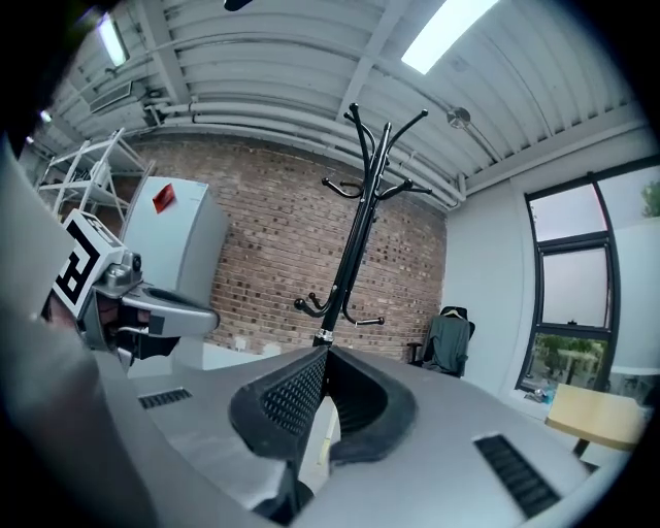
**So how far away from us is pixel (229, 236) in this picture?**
4.0 ft.

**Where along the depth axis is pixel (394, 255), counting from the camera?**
5.4 ft.

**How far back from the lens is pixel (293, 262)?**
4.5 ft.

